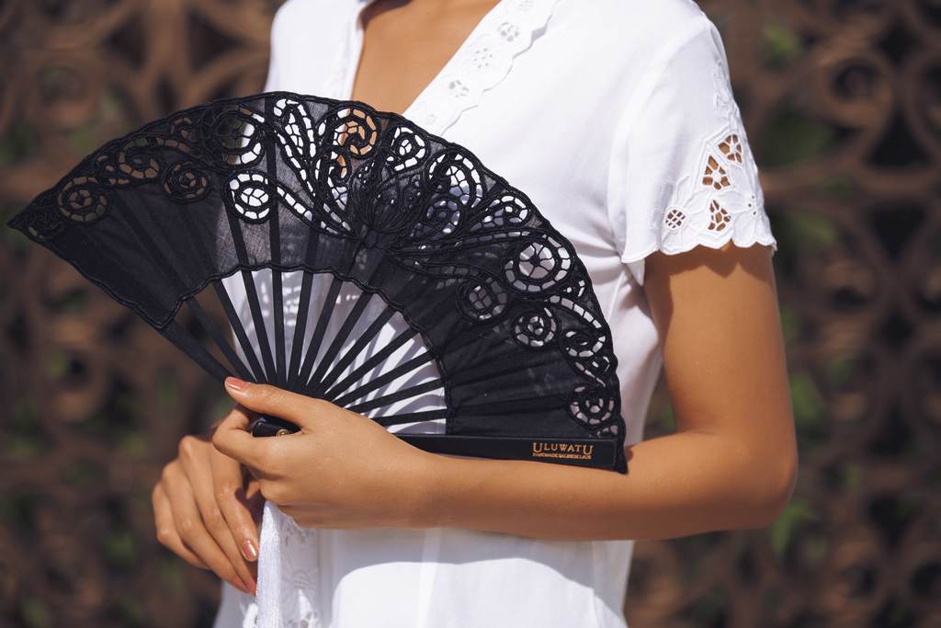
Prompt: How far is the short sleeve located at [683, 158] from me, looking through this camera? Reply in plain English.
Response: The distance from the camera to the short sleeve located at [683, 158] is 942 mm.

